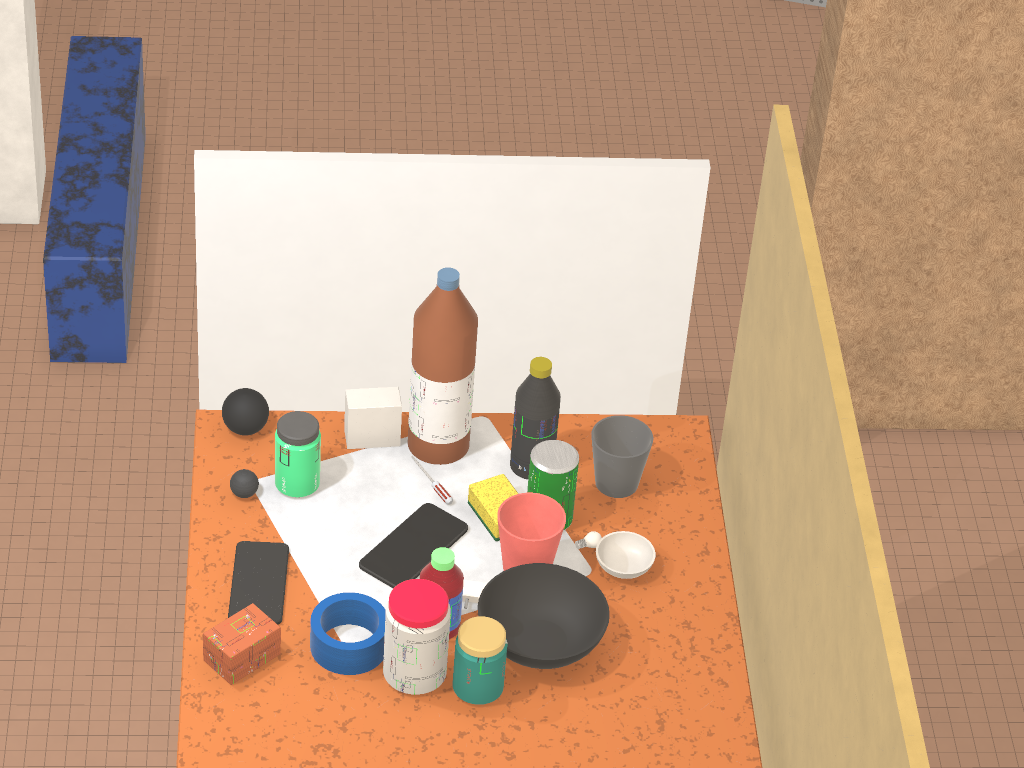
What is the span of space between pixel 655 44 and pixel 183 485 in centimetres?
165.3

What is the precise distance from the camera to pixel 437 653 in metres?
3.415

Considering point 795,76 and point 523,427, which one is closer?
point 523,427

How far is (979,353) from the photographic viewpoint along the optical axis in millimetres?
4741

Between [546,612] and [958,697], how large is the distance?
3.541 ft

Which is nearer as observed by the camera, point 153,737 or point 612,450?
point 612,450

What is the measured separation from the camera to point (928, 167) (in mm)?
4456

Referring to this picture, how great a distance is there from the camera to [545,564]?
3.566 m

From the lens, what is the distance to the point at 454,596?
3.483 metres

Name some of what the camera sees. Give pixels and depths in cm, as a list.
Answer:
- box (373, 417): 375.8 cm

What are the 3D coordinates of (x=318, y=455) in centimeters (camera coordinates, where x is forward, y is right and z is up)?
(368.0, -26.5, -9.8)

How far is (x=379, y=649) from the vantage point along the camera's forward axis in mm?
3473

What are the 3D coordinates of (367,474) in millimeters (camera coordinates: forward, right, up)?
(3757, -202, -127)

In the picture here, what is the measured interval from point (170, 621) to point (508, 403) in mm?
673

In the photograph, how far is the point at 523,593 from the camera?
11.720 feet

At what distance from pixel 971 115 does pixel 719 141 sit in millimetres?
1136

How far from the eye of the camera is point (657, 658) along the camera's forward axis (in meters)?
3.532

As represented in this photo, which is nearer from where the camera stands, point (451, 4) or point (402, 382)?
point (402, 382)
